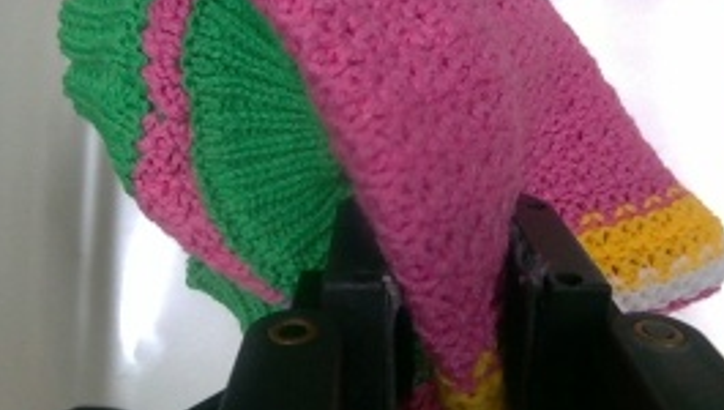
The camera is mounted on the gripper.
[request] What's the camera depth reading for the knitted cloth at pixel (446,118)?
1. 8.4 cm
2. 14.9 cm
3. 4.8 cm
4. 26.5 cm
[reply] 1
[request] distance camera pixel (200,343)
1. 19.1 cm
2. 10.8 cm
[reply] 1
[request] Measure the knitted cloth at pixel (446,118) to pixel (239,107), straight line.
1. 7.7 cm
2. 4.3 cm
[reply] 2
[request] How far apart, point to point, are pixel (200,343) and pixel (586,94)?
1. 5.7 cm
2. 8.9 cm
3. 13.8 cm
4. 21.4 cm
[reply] 3
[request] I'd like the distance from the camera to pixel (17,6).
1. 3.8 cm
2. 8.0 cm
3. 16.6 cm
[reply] 3
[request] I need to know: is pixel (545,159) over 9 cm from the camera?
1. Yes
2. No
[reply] 1
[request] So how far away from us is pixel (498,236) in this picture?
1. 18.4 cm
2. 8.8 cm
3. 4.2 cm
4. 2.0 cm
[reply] 2
